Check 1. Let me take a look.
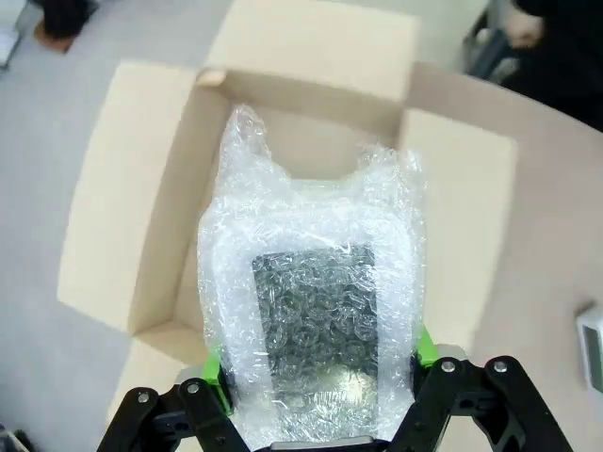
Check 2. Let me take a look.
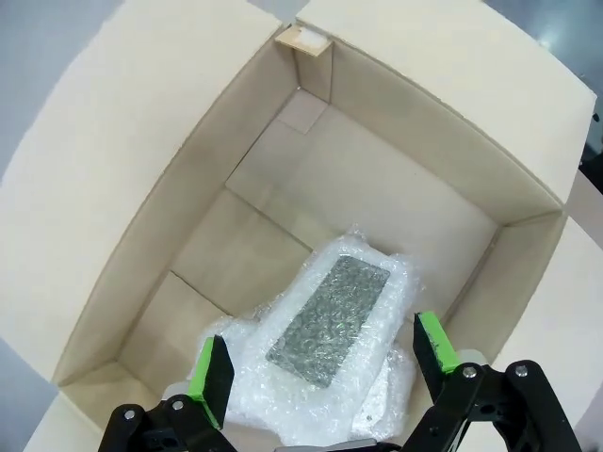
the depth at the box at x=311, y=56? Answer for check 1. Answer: 0.349 metres
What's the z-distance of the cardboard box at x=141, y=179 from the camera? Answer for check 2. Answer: 0.213 metres
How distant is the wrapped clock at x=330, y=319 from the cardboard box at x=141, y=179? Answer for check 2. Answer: 0.156 metres
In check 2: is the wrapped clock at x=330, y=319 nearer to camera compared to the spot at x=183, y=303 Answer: Yes
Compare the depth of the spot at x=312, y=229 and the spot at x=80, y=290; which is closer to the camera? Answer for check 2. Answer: The spot at x=80, y=290
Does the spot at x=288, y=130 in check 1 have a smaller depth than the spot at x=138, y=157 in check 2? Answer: No
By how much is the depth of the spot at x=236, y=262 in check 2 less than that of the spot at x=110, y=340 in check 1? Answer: 1.014 metres
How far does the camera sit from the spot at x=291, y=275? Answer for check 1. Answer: 0.106 metres
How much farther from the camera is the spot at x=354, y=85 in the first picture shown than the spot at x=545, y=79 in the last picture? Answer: 0.137 metres
